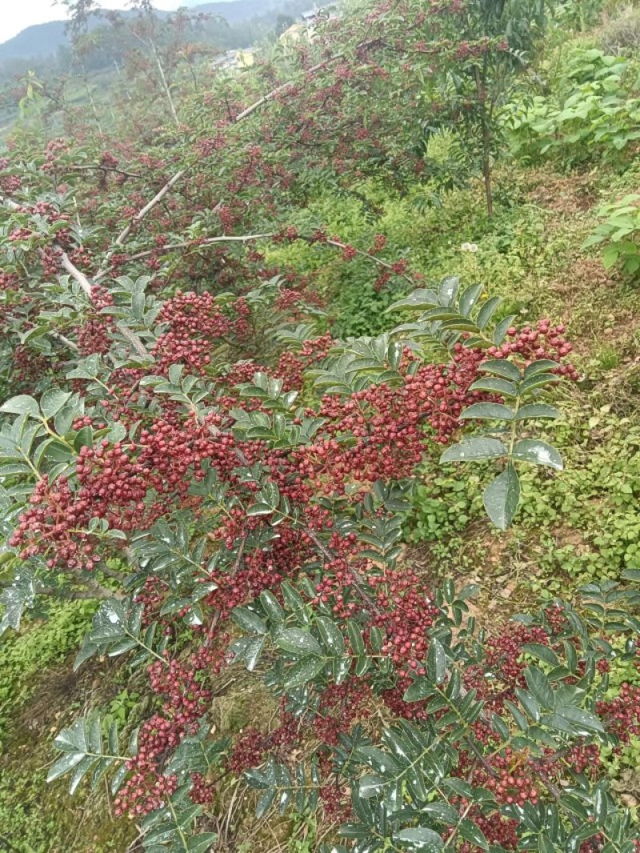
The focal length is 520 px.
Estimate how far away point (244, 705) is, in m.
2.510
